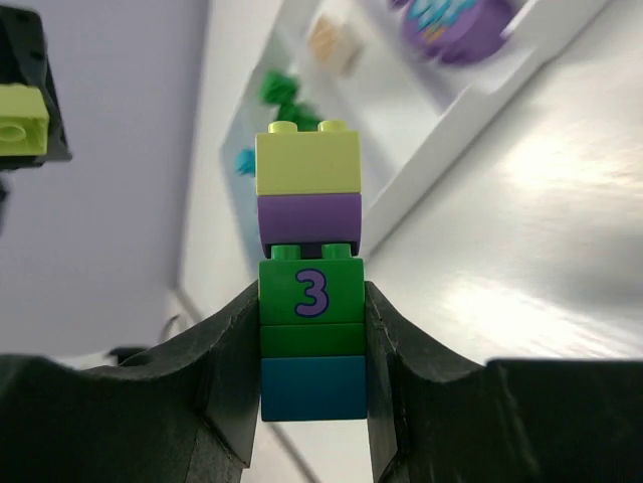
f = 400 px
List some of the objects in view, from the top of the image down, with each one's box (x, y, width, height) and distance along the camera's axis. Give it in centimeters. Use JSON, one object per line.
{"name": "purple toy", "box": [390, 0, 125, 65], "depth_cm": 21.9}
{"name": "white tray", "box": [221, 0, 389, 268], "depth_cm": 29.0}
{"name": "beige toy block", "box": [308, 15, 54, 59], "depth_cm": 33.6}
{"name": "green toy block", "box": [260, 70, 39, 36], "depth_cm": 42.1}
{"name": "green toy block", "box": [0, 85, 49, 71], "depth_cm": 20.0}
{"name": "yellow toy block", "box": [255, 120, 106, 76], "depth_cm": 12.0}
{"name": "blue toy block", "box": [235, 148, 20, 28], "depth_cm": 47.4}
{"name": "purple toy", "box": [257, 193, 105, 66], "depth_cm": 12.1}
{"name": "green toy block", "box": [259, 244, 106, 81], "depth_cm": 12.0}
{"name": "green toy block", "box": [260, 323, 106, 35], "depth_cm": 11.9}
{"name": "blue toy block", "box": [261, 356, 106, 66], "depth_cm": 11.8}

